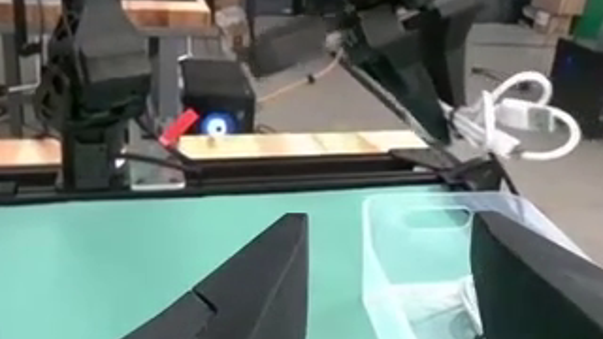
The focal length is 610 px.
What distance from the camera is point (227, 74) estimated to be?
6.930ft

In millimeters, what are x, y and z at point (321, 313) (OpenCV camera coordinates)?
(15, 103, 444)

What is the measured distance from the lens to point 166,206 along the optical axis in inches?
22.06

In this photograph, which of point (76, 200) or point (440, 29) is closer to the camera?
point (440, 29)

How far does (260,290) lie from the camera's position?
0.242 feet

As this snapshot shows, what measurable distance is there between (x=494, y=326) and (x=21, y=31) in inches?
60.26

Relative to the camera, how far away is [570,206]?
2.388 meters

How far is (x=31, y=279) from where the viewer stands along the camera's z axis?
0.458 meters

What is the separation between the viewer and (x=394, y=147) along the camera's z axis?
2.282 feet

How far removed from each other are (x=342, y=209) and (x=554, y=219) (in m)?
1.955

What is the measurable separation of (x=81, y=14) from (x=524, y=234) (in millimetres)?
483

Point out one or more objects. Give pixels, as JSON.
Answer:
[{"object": "white cable", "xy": [521, 121]}]

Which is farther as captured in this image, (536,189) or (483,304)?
(536,189)

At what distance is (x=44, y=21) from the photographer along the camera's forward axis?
1.405 m

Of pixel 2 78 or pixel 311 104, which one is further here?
pixel 311 104

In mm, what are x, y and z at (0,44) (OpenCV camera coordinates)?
(-723, -305, 1507)

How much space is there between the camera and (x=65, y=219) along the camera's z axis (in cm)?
53.1

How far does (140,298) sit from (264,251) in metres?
0.383
